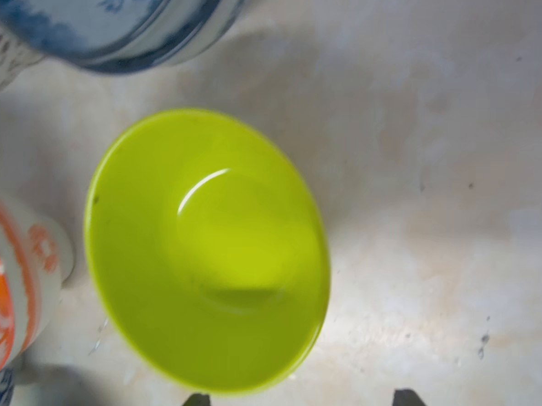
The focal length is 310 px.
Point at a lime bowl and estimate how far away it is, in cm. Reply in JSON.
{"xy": [207, 243], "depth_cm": 16.4}
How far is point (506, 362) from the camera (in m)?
0.146
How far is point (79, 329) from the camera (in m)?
0.234
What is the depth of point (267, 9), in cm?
14.3
